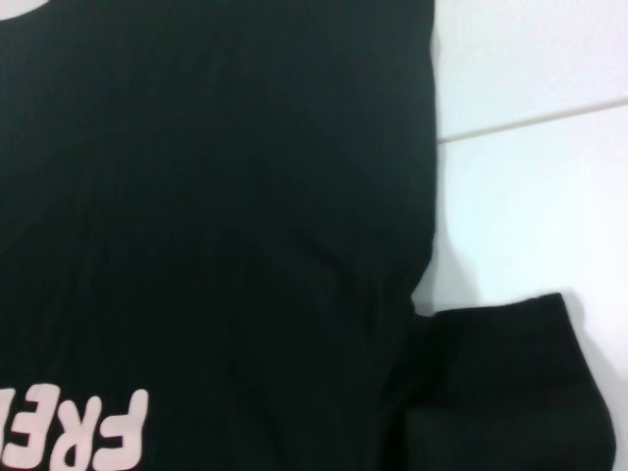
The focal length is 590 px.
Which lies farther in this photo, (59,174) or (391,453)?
(59,174)

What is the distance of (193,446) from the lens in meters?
0.331

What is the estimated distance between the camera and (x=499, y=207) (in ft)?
1.064

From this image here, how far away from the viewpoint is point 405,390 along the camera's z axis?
29.4cm

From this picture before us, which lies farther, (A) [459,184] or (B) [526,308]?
(A) [459,184]

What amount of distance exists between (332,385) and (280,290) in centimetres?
7.1

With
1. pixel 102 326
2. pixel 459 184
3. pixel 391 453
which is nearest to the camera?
pixel 391 453

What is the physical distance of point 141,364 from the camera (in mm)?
375

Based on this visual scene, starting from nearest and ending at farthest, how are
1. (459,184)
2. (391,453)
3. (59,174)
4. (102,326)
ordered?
(391,453) < (459,184) < (102,326) < (59,174)

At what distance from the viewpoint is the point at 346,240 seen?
352 millimetres

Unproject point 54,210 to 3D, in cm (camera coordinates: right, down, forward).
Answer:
(-21.7, -2.2, 48.9)

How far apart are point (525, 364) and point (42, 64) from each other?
55.5cm

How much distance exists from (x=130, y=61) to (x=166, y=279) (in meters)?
0.248

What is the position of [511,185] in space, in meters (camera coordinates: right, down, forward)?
(0.105, -0.028, 0.328)

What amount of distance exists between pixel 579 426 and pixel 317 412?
124 millimetres

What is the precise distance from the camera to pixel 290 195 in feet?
1.275

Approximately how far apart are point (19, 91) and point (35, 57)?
0.046m

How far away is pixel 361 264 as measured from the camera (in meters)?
0.340

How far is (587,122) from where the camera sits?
327mm

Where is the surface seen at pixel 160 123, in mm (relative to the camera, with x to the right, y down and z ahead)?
(-130, -93, 484)

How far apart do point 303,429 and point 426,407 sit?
6.5 cm

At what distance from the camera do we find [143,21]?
1.857 ft
